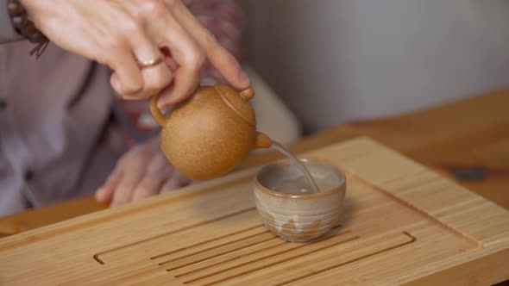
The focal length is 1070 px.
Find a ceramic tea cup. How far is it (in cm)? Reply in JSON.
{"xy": [299, 204], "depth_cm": 83.4}
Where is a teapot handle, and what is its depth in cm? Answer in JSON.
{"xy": [156, 110], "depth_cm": 84.1}
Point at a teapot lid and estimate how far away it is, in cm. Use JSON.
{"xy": [238, 102], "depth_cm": 83.5}
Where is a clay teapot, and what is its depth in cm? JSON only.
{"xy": [210, 131], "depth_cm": 81.9}
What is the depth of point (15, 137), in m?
1.140
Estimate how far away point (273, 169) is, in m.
0.899
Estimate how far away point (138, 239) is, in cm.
88.4
